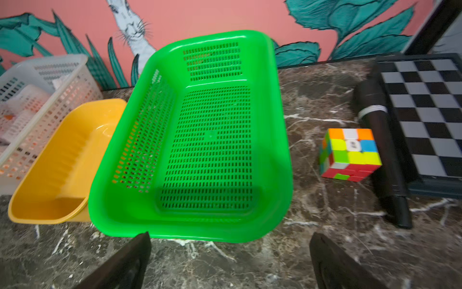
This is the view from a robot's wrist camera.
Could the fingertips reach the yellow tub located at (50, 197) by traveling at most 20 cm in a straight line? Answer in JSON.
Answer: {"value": false}
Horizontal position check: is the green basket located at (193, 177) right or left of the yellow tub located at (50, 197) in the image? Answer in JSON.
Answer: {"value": "right"}
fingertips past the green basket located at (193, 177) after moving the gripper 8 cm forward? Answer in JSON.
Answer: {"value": false}
